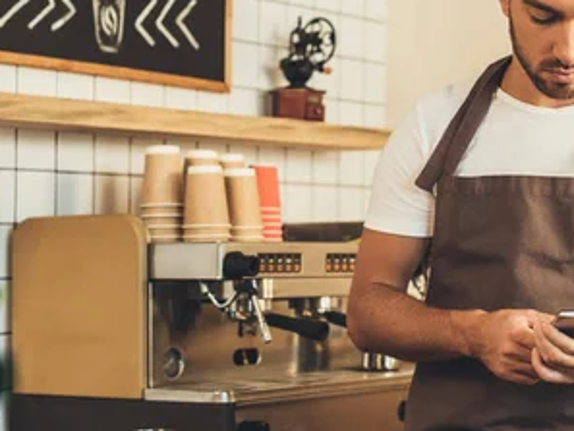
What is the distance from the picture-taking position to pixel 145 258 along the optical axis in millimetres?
2782

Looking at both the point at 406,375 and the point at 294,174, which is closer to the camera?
the point at 406,375

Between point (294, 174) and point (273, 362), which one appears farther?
point (294, 174)

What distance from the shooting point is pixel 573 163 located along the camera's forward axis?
7.37ft

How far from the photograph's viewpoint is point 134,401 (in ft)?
9.14

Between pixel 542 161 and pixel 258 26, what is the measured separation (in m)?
1.51

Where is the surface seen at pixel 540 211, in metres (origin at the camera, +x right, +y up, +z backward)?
(0.38, 0.01, -2.23)

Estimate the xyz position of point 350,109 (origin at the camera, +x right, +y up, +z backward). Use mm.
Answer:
(168, 281, -3924)

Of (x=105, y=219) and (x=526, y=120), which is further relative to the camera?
(x=105, y=219)

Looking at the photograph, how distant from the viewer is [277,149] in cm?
369

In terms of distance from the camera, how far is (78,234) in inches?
113

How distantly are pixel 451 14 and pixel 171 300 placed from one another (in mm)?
1421

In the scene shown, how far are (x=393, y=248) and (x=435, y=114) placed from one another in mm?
221

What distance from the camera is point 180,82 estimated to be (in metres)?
3.43

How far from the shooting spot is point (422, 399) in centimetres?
230

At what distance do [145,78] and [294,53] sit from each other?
1.48ft

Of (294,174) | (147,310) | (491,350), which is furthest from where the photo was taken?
(294,174)

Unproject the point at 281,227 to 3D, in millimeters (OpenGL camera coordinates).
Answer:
(-13, -26, -3288)

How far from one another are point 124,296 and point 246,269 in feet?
0.78

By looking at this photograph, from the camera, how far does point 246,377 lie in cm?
300

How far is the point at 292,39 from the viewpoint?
146 inches

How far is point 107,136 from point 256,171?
33 centimetres

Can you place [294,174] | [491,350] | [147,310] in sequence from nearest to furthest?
1. [491,350]
2. [147,310]
3. [294,174]
